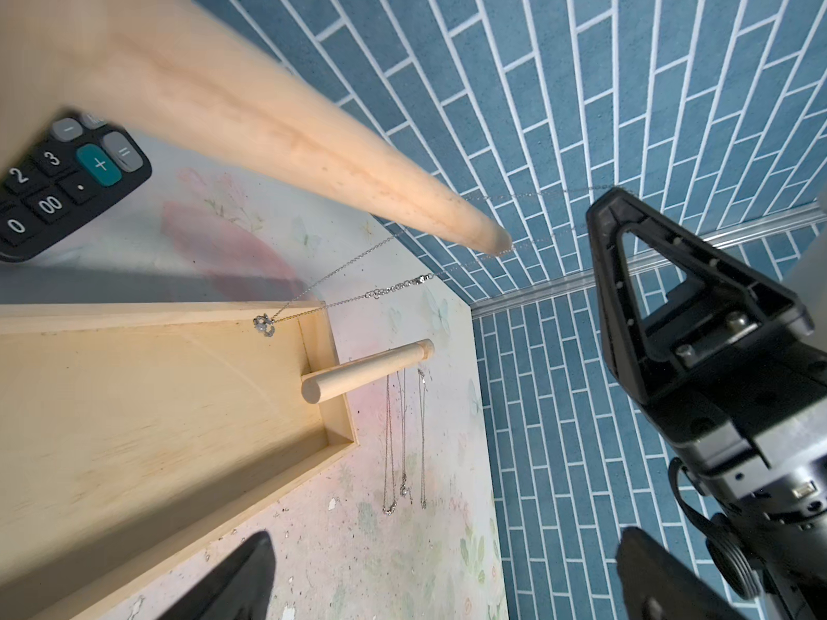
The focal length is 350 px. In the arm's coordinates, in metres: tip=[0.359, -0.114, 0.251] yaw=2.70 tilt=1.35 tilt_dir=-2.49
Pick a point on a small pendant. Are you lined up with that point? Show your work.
Small pendant: at (263, 324)
Spot straight below the gripper: (38, 556)
Gap right in the picture ≈ 0.071 m
Gap up in the picture ≈ 0.179 m
Picture right, in the arm's axes = (cos(yaw), sin(yaw)) = (cos(2.70), sin(2.70)) = (-0.904, 0.427)
Picture up, in the arm's axes = (-sin(yaw), cos(yaw)) = (-0.427, -0.904)
Move = gap right · picture right + gap up · picture up = 0.071 · (-0.904, 0.427) + 0.179 · (-0.427, -0.904) = (-0.141, -0.131) m
Target = tip + move = (0.359, -0.114) + (-0.141, -0.131) = (0.218, -0.245) m
Length of the move = √((-0.141)² + (-0.131)²) = 0.192 m
Lined up (within 0.02 m)? 0.192 ≥ 0.02, so no
